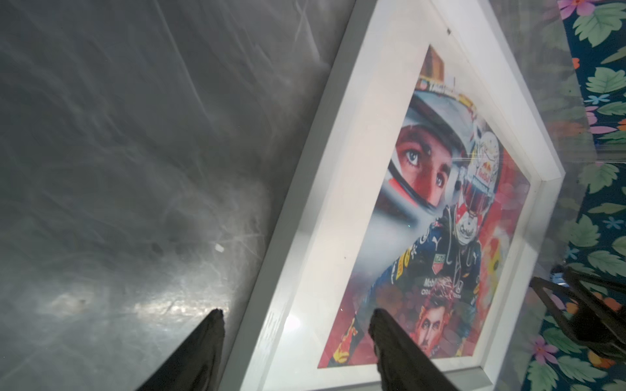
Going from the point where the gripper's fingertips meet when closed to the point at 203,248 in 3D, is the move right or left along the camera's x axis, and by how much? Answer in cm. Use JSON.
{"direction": "left", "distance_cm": 5.3}

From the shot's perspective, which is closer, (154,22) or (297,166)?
(154,22)

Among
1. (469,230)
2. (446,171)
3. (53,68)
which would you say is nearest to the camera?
(53,68)

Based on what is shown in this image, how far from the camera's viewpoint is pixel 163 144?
0.105m

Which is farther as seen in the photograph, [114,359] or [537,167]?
[537,167]

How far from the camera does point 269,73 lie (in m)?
0.125

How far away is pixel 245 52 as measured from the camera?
11.7 centimetres

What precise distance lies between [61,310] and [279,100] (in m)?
0.141

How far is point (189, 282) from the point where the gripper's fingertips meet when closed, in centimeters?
6.7

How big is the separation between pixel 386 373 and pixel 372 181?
4.29 inches

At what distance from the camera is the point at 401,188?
0.578 feet

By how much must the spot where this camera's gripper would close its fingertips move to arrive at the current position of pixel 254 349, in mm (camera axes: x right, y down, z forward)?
(-27, 32, 33)

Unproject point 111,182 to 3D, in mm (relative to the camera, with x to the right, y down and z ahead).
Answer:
(-86, -6, 98)

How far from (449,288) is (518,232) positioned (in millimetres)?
181

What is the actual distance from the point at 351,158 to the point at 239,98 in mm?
79

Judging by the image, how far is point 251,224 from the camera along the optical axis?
0.133 m

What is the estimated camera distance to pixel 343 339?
17.9 cm

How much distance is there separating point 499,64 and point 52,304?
0.352m

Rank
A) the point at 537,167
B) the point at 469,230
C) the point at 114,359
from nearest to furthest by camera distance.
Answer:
the point at 114,359 → the point at 469,230 → the point at 537,167

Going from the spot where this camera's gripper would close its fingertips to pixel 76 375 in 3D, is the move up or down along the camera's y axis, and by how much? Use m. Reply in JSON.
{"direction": "down", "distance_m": 0.028}

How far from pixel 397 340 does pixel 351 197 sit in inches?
3.54

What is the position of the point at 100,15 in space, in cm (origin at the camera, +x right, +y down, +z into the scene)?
(-8.2, -7.0, 8.9)

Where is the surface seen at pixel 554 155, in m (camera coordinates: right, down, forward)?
(0.356, -0.056, 0.305)

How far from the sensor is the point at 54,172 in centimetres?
8.9

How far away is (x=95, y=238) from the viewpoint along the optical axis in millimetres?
98

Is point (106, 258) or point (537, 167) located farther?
point (537, 167)

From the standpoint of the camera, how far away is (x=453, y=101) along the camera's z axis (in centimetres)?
19.3
